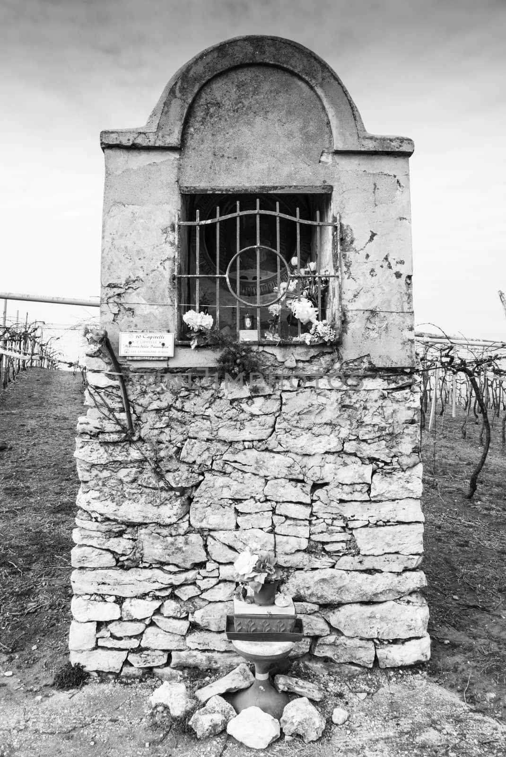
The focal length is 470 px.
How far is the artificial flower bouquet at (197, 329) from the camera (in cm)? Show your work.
Edges: (192, 309), (192, 349)
True size ≈ 32.3 cm
Size in pixels = 349 - 309 = 40 px
Depth = focal length × true size / size in pixels = 470 × 32.3 / 40 = 379.5 cm
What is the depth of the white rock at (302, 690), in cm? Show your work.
Edges: (274, 681), (324, 695)
True size ≈ 38.7 cm
Size in pixels = √((324 - 274)² + (695 - 681)²) = 52 px
Depth = focal length × true size / size in pixels = 470 × 38.7 / 52 = 349.8 cm
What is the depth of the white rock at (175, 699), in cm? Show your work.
Edges: (155, 689), (193, 710)
True size ≈ 31.8 cm
Size in pixels = √((193 - 155)² + (710 - 689)²) = 43 px
Depth = focal length × true size / size in pixels = 470 × 31.8 / 43 = 347.6 cm
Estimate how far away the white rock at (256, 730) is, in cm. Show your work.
Edges: (235, 716), (274, 741)
True size ≈ 30.7 cm
Size in pixels = √((274 - 235)² + (741 - 716)²) = 46 px
Depth = focal length × true size / size in pixels = 470 × 30.7 / 46 = 313.7 cm
